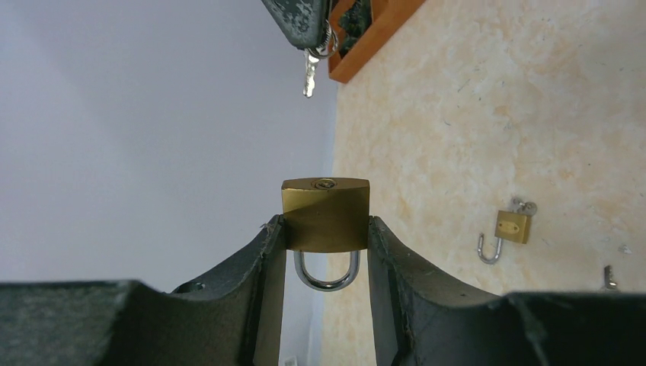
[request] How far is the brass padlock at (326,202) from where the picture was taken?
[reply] ~13.2 cm.
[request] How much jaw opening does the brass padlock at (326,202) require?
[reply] ~3.5 cm.
